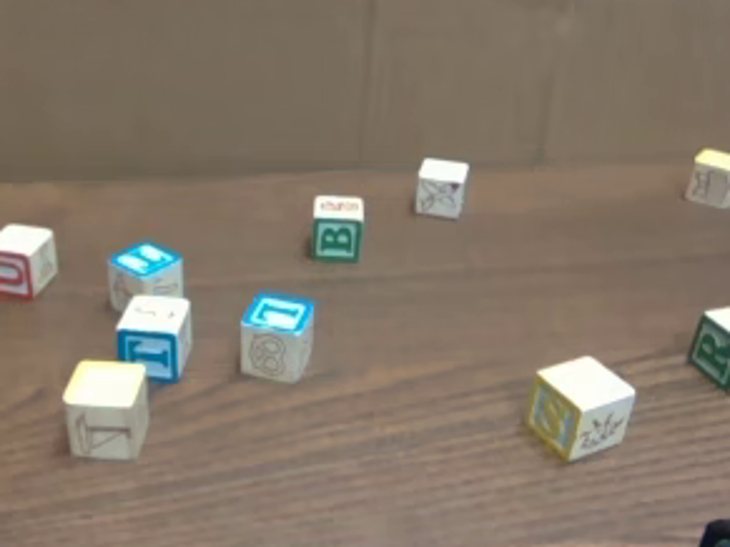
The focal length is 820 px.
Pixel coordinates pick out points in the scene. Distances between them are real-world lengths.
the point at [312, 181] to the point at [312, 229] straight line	12.8 cm
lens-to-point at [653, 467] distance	37.0 cm
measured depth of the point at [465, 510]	33.7 cm
